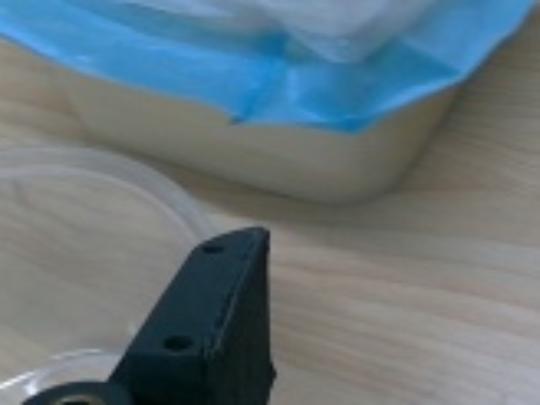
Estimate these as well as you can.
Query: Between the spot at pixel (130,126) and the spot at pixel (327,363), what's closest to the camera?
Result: spot at pixel (327,363)
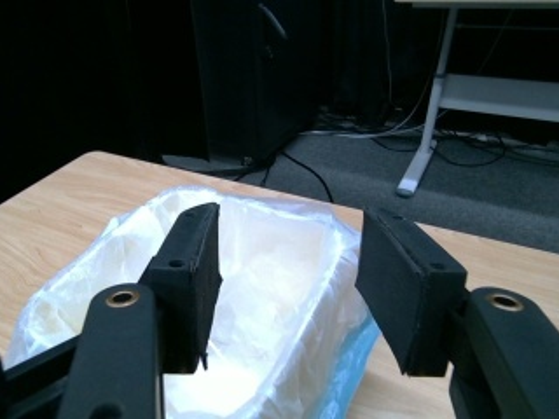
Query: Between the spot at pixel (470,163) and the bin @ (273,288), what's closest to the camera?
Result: bin @ (273,288)
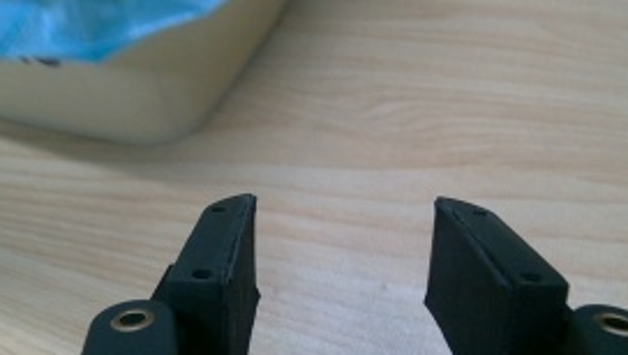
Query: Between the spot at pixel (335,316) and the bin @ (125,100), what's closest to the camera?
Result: spot at pixel (335,316)
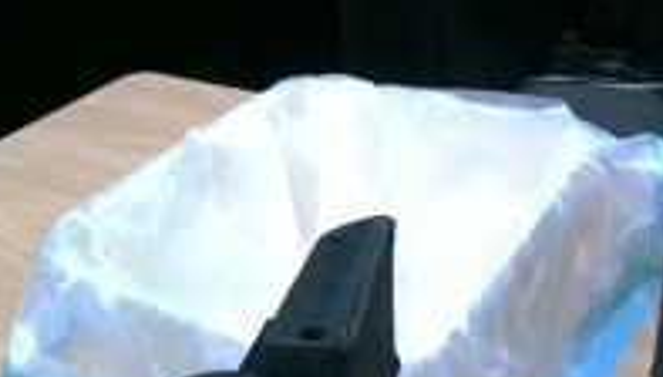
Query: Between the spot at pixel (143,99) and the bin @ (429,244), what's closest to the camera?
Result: bin @ (429,244)
